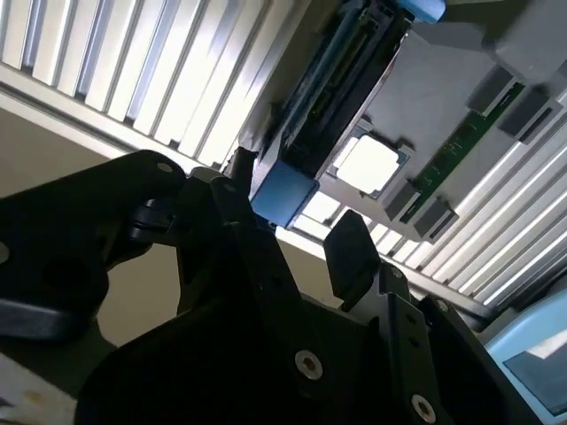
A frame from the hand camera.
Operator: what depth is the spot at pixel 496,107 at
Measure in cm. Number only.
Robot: 26.2
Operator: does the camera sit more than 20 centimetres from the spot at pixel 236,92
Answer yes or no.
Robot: Yes.
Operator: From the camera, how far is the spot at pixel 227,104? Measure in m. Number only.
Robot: 0.291
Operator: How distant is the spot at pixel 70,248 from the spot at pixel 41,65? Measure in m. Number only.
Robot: 0.287
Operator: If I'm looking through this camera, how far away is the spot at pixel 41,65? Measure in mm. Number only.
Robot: 278
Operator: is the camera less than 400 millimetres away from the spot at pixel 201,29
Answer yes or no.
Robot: Yes.
